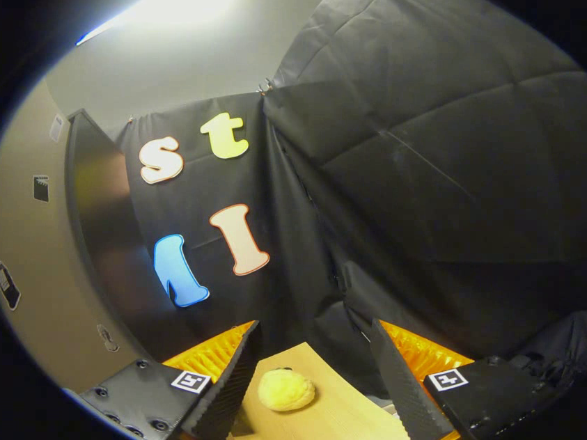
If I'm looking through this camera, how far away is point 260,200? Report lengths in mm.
925 mm
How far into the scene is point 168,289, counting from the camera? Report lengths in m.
0.658 m
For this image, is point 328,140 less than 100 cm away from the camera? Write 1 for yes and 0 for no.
1
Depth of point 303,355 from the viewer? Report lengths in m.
0.672 m
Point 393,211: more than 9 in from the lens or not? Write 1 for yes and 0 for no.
1
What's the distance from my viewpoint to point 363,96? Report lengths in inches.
17.6 in
